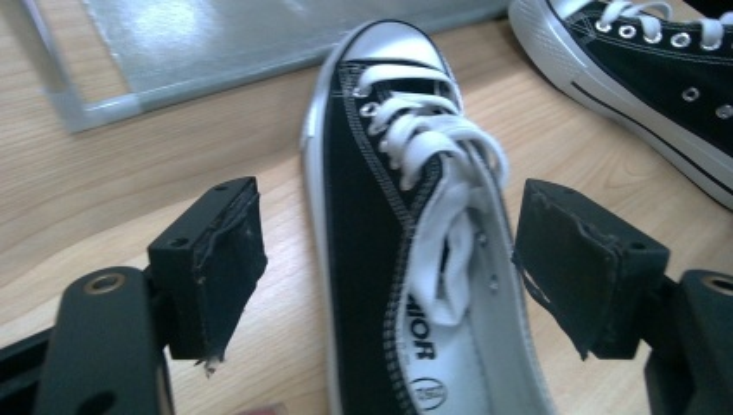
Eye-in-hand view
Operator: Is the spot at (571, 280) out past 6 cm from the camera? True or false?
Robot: True.
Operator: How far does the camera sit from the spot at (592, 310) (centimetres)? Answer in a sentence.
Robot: That's 7.6 cm.
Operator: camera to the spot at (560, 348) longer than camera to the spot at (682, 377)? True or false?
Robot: True.
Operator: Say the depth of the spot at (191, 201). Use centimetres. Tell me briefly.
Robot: Looks like 18.6 cm.
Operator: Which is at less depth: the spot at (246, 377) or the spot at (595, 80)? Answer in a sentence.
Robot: The spot at (246, 377) is in front.
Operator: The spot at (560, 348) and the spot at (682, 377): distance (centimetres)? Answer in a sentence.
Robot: I get 14.3 cm.
